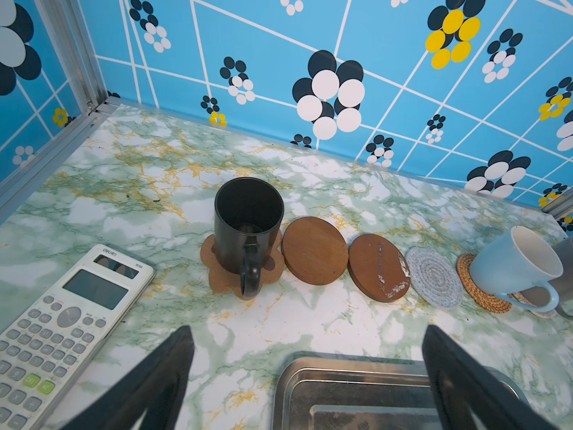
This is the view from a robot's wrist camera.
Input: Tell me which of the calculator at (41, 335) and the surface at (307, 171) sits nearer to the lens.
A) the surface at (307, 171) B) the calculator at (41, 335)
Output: B
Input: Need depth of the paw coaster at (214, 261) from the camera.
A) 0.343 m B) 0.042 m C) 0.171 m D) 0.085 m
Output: A
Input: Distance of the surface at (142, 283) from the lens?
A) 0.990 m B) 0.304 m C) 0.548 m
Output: B
